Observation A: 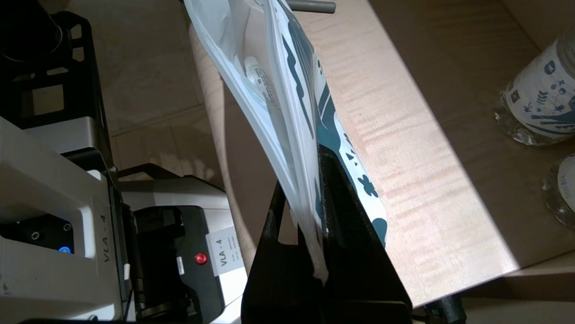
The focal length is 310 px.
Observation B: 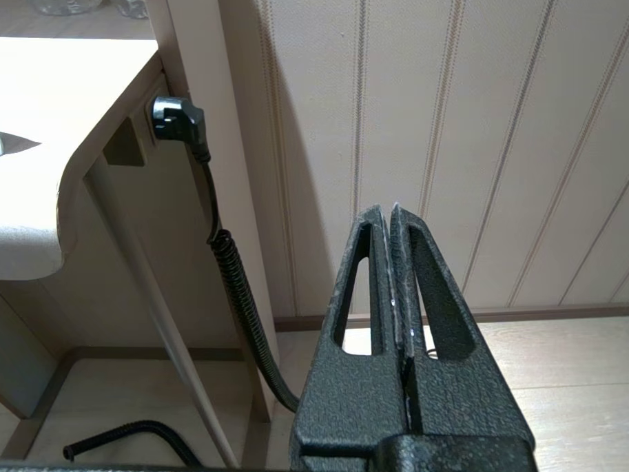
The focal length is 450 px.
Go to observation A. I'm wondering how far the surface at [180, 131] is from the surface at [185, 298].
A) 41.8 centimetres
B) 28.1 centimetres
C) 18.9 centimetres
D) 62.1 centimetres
D) 62.1 centimetres
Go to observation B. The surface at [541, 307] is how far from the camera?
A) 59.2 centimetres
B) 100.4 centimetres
B) 100.4 centimetres
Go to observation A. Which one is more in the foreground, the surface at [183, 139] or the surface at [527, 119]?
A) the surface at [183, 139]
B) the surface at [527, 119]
B) the surface at [527, 119]
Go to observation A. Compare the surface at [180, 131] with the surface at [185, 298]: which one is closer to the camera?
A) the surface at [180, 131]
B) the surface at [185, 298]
B) the surface at [185, 298]
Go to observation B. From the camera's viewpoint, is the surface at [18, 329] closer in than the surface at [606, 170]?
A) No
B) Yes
A) No
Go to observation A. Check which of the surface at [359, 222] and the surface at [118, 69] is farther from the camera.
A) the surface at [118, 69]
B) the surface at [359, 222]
A) the surface at [118, 69]
